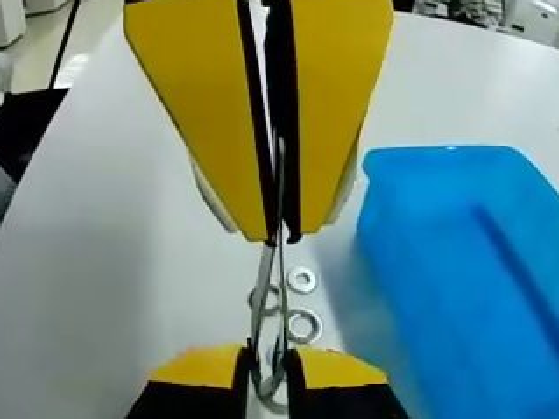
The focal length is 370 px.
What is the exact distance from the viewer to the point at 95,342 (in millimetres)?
148

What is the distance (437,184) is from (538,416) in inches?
5.83

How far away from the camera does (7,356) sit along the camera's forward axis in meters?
0.131

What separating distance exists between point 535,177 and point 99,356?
260 mm

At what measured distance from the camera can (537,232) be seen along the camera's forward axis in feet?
0.625

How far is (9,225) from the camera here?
0.611 ft

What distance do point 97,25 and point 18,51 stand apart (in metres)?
0.734

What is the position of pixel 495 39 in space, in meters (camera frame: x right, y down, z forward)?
(0.487, -0.370, 0.663)

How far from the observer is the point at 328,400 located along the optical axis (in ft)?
0.250

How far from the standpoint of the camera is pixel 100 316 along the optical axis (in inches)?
6.23

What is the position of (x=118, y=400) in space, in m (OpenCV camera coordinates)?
(-0.067, 0.082, 0.131)

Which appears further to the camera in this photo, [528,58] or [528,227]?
[528,58]

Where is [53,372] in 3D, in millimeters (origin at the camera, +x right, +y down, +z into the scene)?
(-100, 76, 133)

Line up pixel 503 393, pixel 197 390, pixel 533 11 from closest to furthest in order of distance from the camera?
pixel 197 390, pixel 503 393, pixel 533 11

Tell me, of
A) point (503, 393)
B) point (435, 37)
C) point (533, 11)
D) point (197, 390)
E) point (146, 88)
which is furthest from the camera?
point (533, 11)

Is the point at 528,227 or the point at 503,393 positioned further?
the point at 528,227

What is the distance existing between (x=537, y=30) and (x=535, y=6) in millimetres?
241

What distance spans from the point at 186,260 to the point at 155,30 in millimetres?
149

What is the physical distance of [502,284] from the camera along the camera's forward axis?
0.191m

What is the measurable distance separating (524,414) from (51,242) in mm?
269

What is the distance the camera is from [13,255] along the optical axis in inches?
6.79

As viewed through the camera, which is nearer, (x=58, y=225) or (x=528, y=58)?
(x=58, y=225)

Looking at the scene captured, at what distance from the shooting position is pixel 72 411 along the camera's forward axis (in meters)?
0.123
